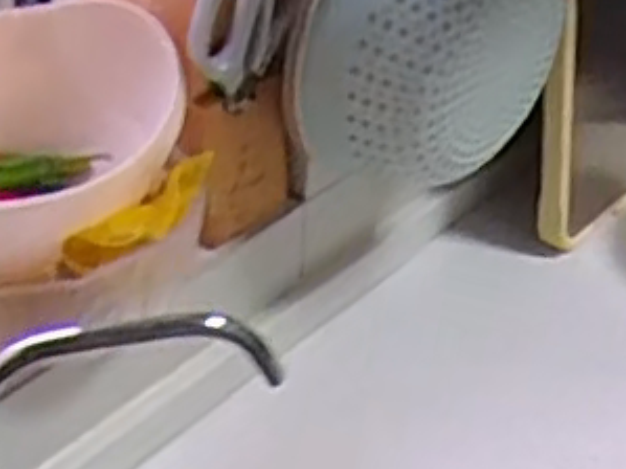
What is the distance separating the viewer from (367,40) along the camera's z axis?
69.2 cm

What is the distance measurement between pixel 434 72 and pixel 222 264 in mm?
194

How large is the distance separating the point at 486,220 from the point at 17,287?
0.457m

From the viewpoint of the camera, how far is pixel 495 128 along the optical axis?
30.35 inches

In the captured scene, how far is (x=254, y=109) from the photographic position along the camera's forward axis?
0.747 meters

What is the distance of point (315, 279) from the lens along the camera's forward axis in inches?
35.31

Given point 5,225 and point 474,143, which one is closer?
point 5,225

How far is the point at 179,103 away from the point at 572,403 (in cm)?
44.6

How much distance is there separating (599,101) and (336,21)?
1.647ft

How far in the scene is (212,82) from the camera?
71.0 centimetres

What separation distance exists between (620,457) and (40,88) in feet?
1.784

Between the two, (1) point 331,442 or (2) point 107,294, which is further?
(1) point 331,442

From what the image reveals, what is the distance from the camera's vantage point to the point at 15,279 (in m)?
0.628

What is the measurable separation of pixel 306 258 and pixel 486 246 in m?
0.164

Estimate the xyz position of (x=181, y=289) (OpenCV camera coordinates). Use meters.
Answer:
(-0.082, 0.035, 0.748)

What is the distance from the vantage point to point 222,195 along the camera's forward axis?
0.790 m

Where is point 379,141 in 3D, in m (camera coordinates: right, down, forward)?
(0.041, -0.057, 0.730)

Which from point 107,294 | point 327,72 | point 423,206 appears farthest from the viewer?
point 423,206

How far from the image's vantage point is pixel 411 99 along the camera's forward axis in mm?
713

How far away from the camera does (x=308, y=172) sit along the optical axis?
79.7cm

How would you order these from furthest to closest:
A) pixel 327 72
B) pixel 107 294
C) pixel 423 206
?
1. pixel 423 206
2. pixel 327 72
3. pixel 107 294

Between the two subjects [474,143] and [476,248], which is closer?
[474,143]

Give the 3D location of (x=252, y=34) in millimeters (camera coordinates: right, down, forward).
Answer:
(-35, -115, 698)
